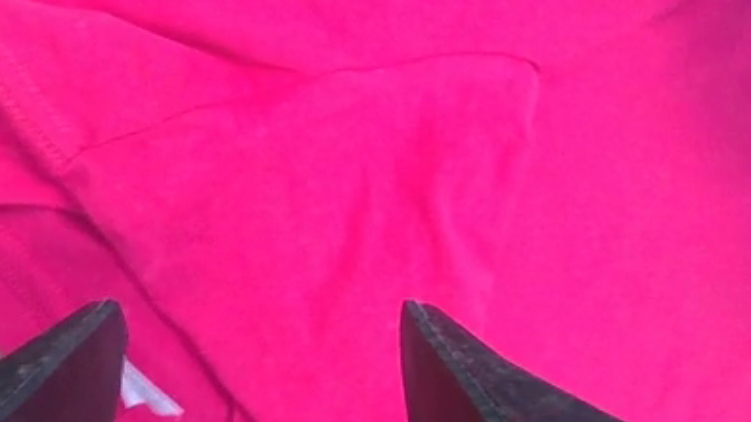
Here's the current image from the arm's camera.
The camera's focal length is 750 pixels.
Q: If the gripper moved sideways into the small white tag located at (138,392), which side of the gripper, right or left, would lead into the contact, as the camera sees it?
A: left
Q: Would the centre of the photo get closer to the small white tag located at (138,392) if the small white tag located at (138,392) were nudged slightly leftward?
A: no
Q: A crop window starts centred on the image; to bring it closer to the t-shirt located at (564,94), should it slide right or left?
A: right
